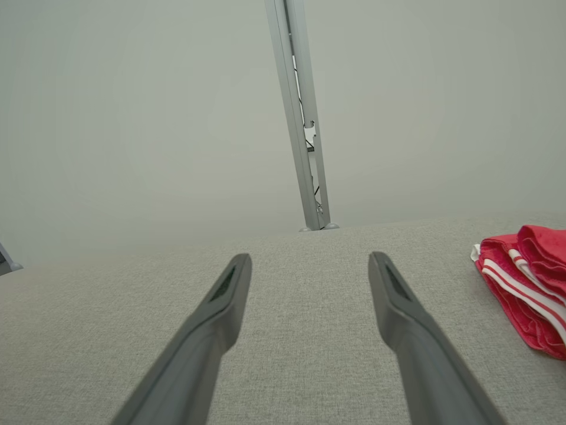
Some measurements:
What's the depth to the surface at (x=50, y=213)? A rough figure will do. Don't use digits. eighty-nine centimetres
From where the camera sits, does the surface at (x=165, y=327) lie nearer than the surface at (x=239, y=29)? yes
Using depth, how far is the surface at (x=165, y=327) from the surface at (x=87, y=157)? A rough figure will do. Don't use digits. sixty-nine centimetres
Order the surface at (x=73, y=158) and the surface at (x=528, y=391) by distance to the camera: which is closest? the surface at (x=528, y=391)
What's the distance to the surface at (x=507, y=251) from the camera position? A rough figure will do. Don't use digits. twenty-three centimetres
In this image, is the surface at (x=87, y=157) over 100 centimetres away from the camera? no
